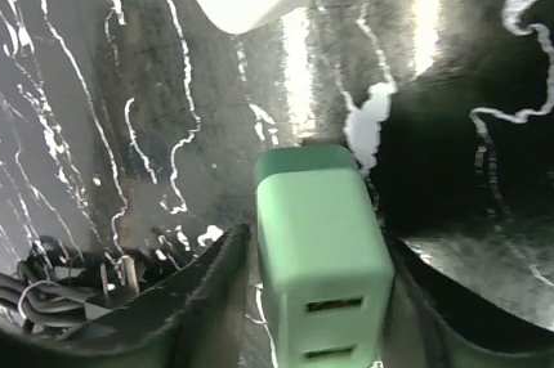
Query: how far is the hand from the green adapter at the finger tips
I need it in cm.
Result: ~4.6 cm
